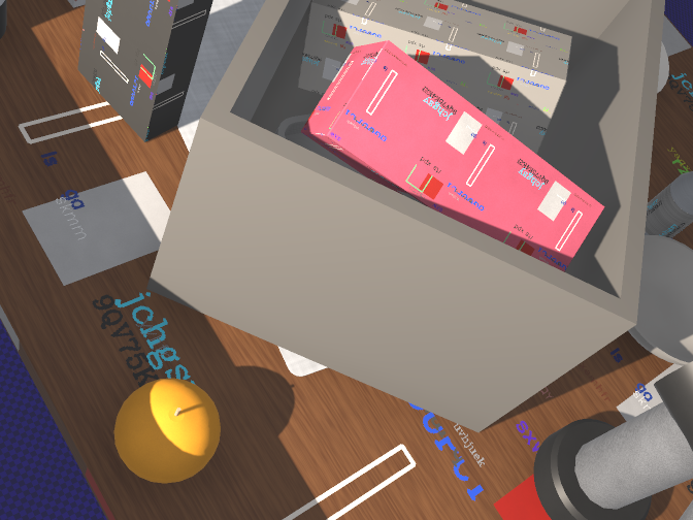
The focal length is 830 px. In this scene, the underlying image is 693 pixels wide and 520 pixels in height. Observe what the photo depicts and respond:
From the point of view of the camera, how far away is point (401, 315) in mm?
594

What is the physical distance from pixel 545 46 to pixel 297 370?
0.32 metres

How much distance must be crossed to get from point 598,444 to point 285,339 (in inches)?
10.40

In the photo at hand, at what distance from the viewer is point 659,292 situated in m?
0.85

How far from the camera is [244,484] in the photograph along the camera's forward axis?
617 mm

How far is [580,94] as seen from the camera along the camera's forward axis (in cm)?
79.5

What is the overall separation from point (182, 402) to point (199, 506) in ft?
0.29

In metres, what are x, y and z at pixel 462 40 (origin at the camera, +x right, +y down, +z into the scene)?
(0.086, -0.163, 0.616)

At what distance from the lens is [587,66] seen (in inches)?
31.92

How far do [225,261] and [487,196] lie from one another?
0.19 metres

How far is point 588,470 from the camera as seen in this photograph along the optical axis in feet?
2.17

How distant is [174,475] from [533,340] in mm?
260

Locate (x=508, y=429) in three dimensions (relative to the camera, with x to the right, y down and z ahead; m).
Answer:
(0.141, 0.147, 0.717)

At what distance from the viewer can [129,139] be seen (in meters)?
0.73

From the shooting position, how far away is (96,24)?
2.249 feet

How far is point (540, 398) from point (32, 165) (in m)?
0.48

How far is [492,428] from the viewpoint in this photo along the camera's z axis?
0.71 meters

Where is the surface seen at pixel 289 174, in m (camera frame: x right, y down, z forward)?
(-0.035, -0.052, 0.506)

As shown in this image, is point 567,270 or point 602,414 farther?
point 602,414
